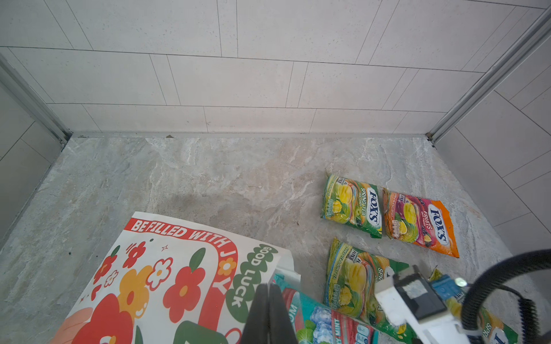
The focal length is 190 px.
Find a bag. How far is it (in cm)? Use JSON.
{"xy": [351, 197], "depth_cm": 46.0}
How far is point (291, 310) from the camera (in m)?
0.20
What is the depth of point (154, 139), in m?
0.55
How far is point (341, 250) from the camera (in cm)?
39.6
